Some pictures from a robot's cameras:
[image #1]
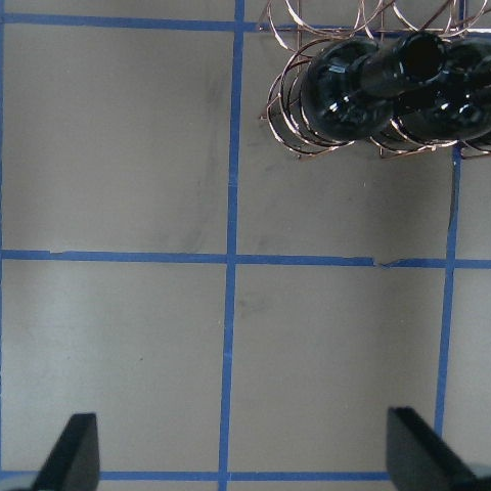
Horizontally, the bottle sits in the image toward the right.
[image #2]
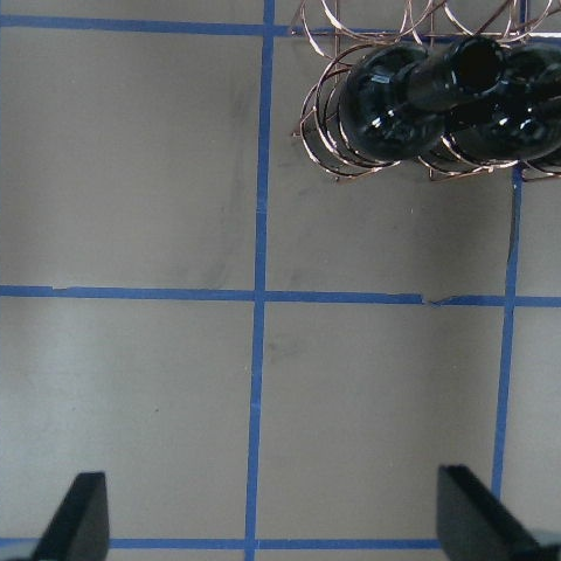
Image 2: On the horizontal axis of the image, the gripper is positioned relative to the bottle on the left.
